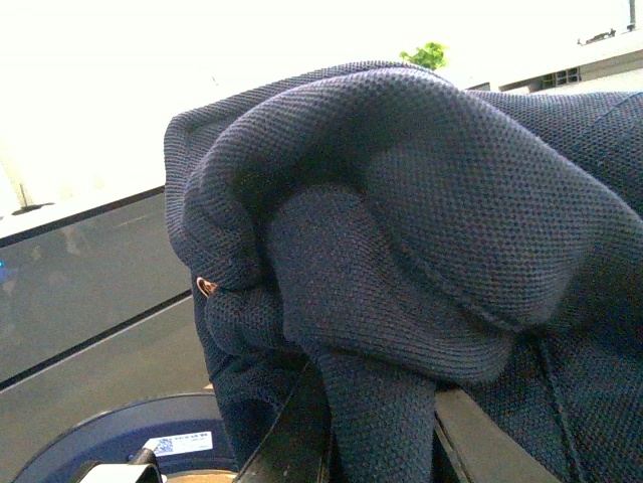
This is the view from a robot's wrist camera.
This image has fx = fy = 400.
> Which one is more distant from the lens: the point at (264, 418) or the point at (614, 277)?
point at (264, 418)
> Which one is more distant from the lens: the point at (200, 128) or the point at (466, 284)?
point at (200, 128)
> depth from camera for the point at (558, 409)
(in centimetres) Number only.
8.4
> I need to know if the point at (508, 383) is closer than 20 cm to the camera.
Yes
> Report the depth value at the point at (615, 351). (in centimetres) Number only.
8.5
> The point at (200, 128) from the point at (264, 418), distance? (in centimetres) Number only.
7.2
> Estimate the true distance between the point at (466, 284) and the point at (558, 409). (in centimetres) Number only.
4.5
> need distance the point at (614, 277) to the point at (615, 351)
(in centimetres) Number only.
2.3
